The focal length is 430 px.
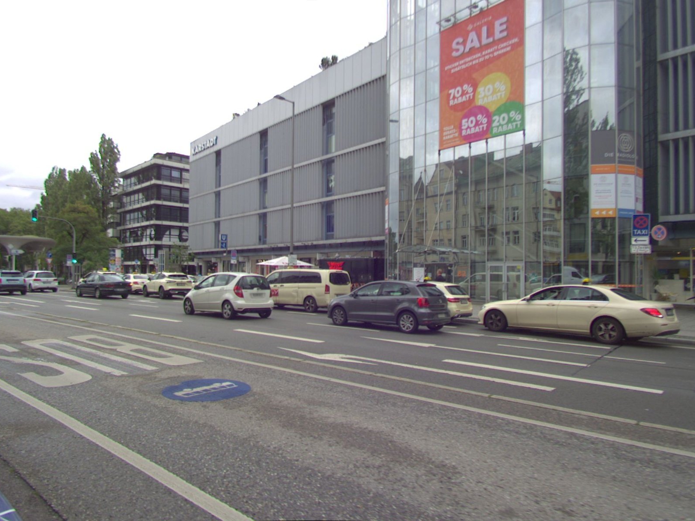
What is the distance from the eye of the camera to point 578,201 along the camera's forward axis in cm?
2378

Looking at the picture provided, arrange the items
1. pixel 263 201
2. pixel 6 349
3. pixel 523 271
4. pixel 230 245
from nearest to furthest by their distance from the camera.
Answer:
pixel 6 349
pixel 523 271
pixel 263 201
pixel 230 245

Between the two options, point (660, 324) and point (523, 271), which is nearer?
point (660, 324)

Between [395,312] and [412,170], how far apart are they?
16428 millimetres

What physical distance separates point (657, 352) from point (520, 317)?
10.6 feet

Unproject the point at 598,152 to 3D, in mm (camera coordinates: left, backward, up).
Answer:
(-10947, -19854, 4611)

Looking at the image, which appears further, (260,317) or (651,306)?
(260,317)

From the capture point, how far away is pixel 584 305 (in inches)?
456

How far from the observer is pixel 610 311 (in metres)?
11.1

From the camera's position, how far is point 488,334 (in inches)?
517

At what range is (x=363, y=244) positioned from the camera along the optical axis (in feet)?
126

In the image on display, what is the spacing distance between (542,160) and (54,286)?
32081mm

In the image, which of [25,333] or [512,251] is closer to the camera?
[25,333]

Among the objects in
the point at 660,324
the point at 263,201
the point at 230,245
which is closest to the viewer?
the point at 660,324

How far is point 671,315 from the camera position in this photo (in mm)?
10671

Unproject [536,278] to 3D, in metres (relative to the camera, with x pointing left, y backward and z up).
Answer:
(-8.96, -21.44, -0.81)

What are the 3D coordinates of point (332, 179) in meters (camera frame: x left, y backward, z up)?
(1.52, -41.61, 7.57)

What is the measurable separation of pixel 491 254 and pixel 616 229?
6.09 meters

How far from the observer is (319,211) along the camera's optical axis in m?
41.6

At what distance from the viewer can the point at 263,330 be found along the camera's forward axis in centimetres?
1222

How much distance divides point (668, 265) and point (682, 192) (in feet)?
29.4

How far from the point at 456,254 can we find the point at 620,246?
7.29 meters

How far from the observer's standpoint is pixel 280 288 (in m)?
14.6
